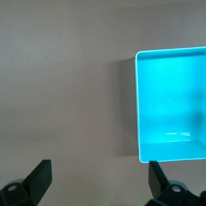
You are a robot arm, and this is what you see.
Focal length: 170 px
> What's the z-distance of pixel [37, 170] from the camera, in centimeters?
13.0 cm.
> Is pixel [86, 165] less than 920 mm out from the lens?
Yes.
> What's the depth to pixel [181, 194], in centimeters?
9.6 cm.
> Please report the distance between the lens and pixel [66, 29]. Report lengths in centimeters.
50.7 cm.
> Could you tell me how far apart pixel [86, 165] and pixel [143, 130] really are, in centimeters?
24.1 cm.
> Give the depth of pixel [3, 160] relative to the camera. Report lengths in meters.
0.618 m.
